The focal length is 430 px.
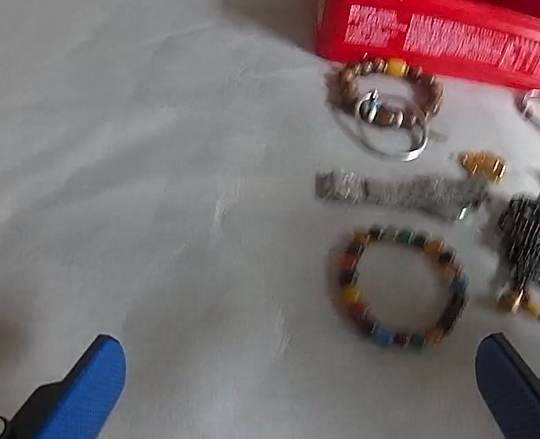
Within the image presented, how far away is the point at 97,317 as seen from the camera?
0.173 m

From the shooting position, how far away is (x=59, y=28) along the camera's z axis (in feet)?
1.057

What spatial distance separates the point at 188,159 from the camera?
0.756 feet

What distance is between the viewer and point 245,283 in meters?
0.187

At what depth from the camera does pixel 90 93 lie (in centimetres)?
26.4

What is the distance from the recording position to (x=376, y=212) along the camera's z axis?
8.51 inches

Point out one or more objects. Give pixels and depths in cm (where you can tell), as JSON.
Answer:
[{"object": "open red box", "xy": [445, 3], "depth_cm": 25.1}, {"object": "metal bangle", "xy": [393, 142]}, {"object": "pale sheet", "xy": [91, 184], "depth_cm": 21.7}]

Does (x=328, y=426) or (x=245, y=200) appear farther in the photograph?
(x=245, y=200)

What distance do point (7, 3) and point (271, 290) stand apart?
442 millimetres

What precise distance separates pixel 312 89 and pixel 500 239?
154 millimetres

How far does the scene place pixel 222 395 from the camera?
15.7 centimetres

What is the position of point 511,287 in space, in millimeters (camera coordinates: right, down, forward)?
(123, 35, 192)

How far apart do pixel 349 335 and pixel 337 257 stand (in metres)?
0.039

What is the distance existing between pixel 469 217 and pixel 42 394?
0.216 metres

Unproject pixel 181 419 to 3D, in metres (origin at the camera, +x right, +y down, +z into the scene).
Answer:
(-0.035, 0.077, 0.150)

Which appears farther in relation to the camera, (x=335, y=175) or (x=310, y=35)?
(x=310, y=35)

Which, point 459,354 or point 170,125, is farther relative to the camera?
point 170,125

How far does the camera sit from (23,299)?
17.4 centimetres
